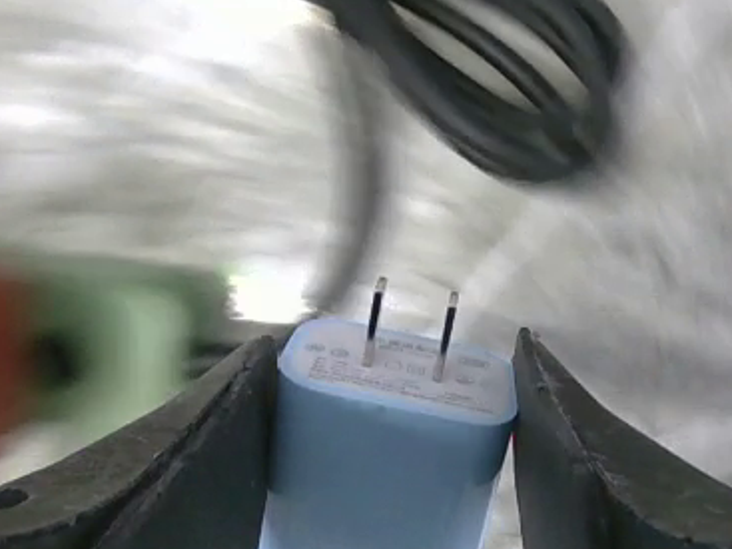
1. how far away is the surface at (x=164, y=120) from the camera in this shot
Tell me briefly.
Estimated at 9.1 in.
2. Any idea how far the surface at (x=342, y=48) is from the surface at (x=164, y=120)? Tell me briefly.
About 2.2 in.
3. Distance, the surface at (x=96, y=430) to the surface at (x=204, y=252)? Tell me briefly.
About 2.3 in apart.
